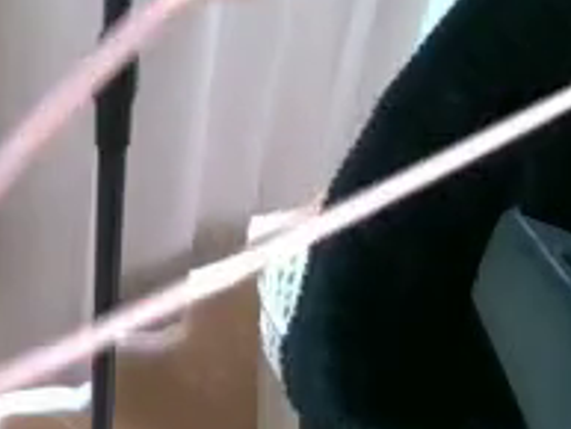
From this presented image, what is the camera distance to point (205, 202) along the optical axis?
128.4cm

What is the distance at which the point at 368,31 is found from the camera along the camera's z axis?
1.329 m

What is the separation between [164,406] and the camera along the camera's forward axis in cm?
148.6

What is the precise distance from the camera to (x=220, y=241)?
1.373 m

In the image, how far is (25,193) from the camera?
1.002m

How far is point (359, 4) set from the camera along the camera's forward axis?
127.5 centimetres

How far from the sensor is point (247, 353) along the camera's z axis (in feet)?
5.223

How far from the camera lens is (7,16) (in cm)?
83.6

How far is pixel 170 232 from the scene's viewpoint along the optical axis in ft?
3.999
